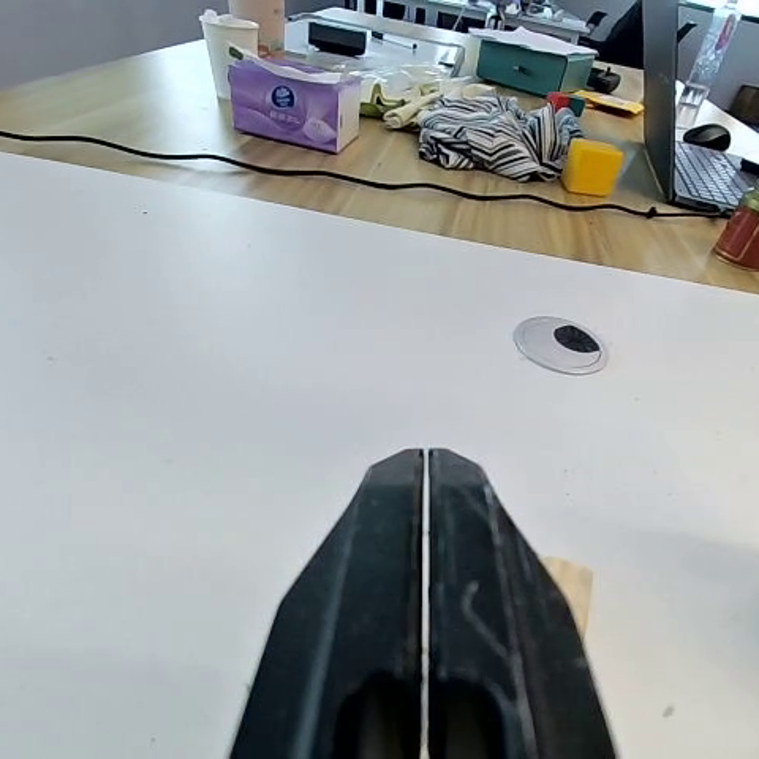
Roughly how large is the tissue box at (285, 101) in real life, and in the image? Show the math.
True size ~ 14.4 cm
Edges: (231, 88), (357, 118)
Size in pixels = sqrt((357 - 231)**2 + (118 - 88)**2) = 130 px
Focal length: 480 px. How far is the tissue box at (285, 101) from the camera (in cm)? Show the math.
Distance = focal length * true size / size in pixels = 480 * 14.4 / 130 = 53.2 cm
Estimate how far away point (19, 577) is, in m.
0.16
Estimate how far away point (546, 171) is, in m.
0.58
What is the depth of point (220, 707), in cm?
14.5
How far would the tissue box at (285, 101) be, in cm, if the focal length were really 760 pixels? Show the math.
Distance = focal length * true size / size in pixels = 760 * 14.4 / 130 = 84.2 cm
